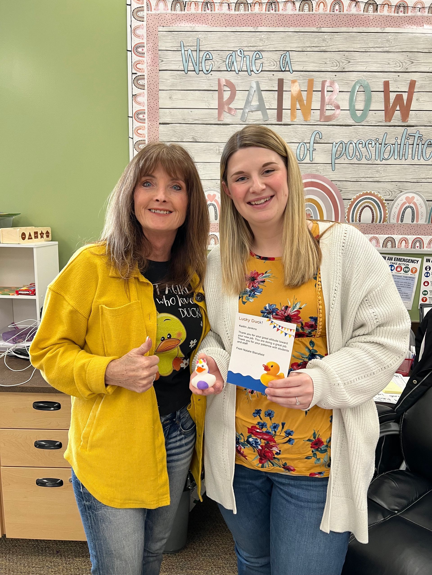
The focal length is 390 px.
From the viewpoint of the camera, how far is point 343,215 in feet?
7.10

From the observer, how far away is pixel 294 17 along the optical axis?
79.3 inches

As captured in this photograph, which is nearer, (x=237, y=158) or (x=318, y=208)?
(x=237, y=158)

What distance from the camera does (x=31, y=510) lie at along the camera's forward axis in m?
1.78

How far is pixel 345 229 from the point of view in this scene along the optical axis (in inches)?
43.9

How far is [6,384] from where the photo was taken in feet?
5.50

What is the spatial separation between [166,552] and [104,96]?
7.82ft

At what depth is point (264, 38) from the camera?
2.04m

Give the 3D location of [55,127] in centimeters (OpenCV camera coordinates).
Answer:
(-90, -90, 218)

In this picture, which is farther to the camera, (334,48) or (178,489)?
(334,48)

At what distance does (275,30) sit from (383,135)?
2.60ft

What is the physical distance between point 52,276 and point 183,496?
137 cm

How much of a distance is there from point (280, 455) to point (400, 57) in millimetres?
2085

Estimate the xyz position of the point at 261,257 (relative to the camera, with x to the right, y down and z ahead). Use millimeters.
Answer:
(138, -93, 1184)

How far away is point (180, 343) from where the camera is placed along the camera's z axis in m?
1.18

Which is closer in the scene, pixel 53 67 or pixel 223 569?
pixel 223 569

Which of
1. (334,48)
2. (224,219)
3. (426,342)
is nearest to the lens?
(224,219)

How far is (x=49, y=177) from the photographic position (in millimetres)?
2223

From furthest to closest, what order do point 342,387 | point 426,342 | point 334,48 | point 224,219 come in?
1. point 334,48
2. point 426,342
3. point 224,219
4. point 342,387

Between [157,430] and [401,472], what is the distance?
1.13 m

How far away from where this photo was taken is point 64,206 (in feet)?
7.38

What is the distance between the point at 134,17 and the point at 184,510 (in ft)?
8.19

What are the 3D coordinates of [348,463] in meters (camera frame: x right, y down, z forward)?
(0.36, 0.48, 1.05)
